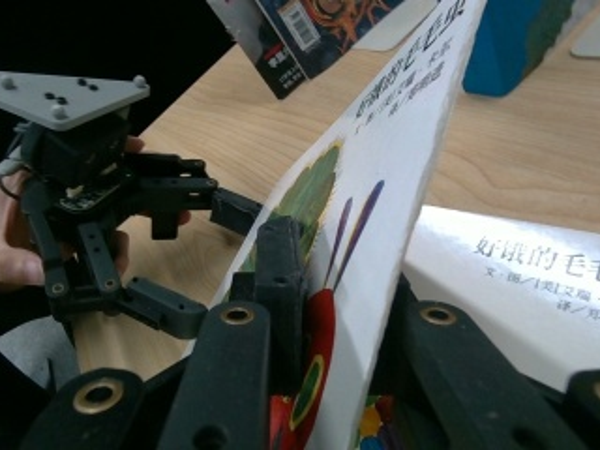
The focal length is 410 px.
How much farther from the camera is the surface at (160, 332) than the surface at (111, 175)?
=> 4.8 centimeters
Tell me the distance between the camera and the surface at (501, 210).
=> 19.4 centimeters
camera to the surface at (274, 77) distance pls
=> 36.8 centimeters
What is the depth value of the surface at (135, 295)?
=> 19.0 centimeters
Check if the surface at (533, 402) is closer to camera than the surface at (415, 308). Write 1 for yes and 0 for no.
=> 1
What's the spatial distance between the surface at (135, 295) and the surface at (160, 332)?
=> 9.1 centimeters
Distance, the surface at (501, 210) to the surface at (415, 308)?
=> 14.0 centimeters
